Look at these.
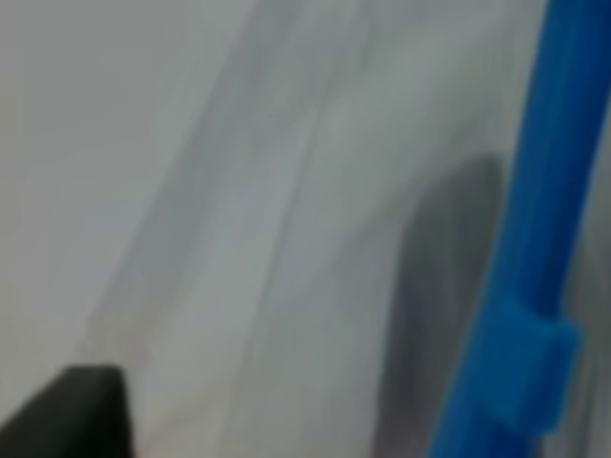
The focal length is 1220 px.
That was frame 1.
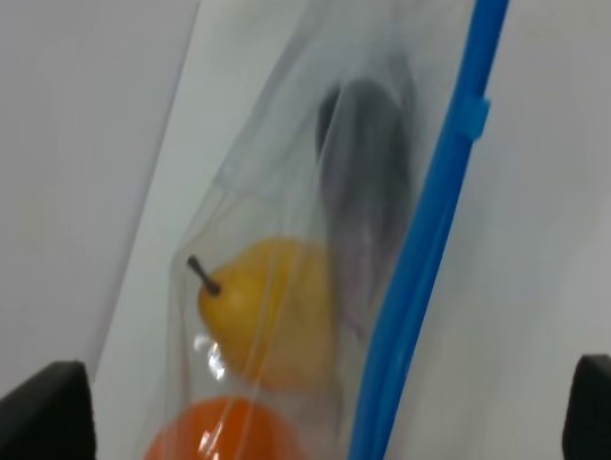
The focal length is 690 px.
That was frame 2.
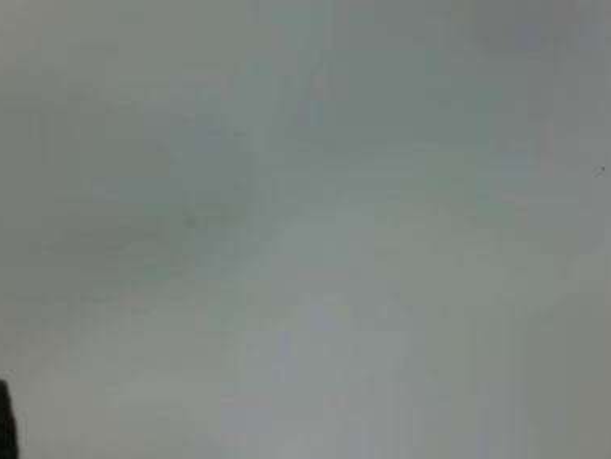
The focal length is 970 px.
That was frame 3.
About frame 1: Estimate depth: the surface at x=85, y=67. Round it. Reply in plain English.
From where the picture was taken, the surface at x=85, y=67 is about 18 inches away.
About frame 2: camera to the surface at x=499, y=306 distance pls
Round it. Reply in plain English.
The distance from the camera to the surface at x=499, y=306 is 11 inches.
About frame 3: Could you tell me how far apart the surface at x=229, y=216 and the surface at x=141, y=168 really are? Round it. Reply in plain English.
The surface at x=141, y=168 lies at a distance from the surface at x=229, y=216 of about 2 inches.
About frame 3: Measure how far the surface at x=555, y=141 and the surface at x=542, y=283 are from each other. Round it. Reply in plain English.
A string stretched from the surface at x=555, y=141 to the surface at x=542, y=283 would measure 3 inches.
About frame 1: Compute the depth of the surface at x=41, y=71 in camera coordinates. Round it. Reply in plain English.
The distance between the lens and the surface at x=41, y=71 is 17 inches.
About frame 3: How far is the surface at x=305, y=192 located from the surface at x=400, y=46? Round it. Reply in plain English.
Straight-line distance, the surface at x=305, y=192 to the surface at x=400, y=46: 4 inches.
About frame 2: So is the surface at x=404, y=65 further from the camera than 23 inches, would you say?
No
